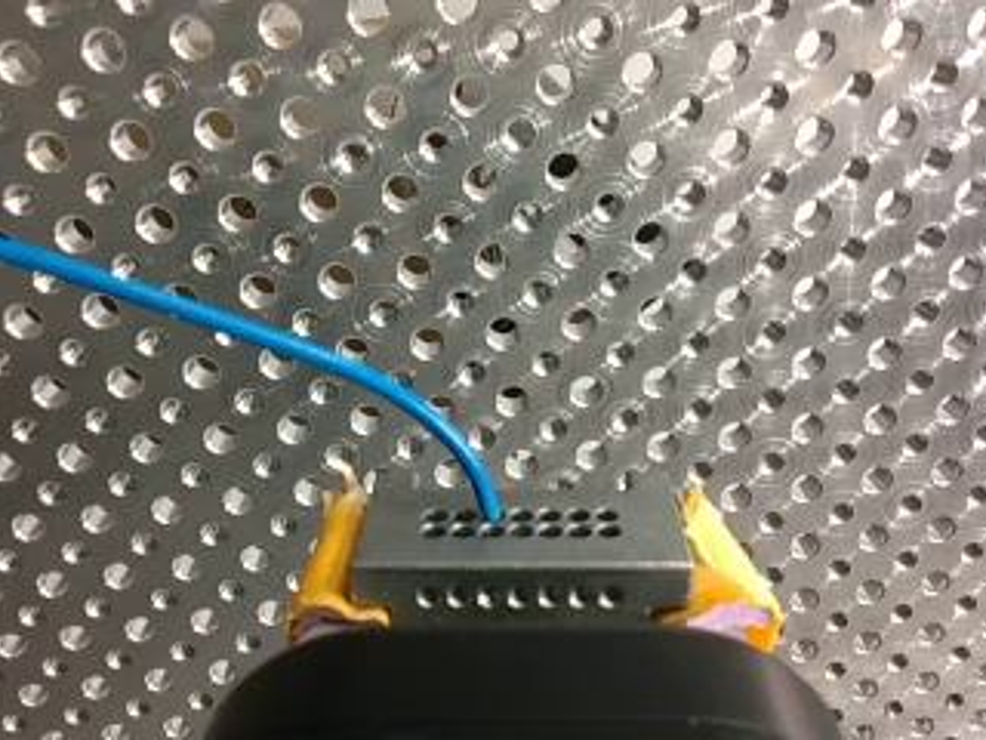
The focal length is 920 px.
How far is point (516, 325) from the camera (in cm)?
24.3
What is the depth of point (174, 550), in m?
0.269
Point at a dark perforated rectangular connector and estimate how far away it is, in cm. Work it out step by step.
Pixel: (580, 562)
Edge pixels: (354, 561), (684, 550)
Apparent size = √((684 − 354)² + (561 − 550)²) = 330 px
Real size ≈ 4.0 cm
Distance = focal length × real size ÷ apparent size = 920 × 4.0 ÷ 330 = 11.2 cm
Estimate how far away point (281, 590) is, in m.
0.277
